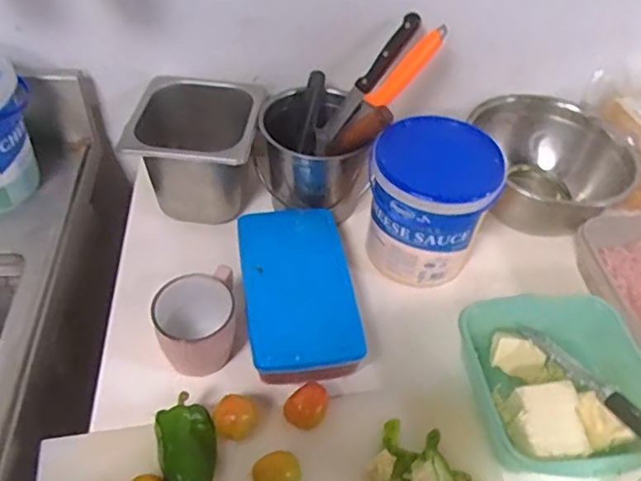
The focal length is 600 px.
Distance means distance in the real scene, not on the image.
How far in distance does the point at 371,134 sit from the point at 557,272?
327mm

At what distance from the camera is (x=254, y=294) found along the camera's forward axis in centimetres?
69.7

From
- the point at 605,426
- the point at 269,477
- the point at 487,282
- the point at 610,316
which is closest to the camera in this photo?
the point at 269,477

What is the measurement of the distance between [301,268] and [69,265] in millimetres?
309

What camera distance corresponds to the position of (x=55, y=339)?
2.379ft

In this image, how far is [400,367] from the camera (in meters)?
0.75

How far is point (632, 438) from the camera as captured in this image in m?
0.64

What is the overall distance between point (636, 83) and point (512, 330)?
0.46 metres

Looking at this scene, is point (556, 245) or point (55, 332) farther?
point (556, 245)

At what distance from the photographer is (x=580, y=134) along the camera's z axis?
89.2 centimetres

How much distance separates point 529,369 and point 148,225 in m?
0.56

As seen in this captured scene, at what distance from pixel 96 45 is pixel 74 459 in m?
0.60

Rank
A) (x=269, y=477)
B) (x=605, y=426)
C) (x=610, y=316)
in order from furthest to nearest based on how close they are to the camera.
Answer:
(x=610, y=316)
(x=605, y=426)
(x=269, y=477)

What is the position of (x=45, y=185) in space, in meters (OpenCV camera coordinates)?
(-0.393, -0.078, 0.853)

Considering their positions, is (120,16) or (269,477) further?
(120,16)

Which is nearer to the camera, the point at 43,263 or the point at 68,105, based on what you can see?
the point at 43,263

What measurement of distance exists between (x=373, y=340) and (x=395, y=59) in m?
0.38

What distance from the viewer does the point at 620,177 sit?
87.8cm

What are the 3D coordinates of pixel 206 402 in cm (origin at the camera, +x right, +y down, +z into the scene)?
(-13.1, 18.5, 68.6)

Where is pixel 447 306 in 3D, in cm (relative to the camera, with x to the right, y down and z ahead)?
(16.9, 8.7, 79.5)

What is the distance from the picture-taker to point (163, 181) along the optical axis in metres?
0.80

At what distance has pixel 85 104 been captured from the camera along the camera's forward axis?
89.8cm

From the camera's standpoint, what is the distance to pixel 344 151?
77.8cm
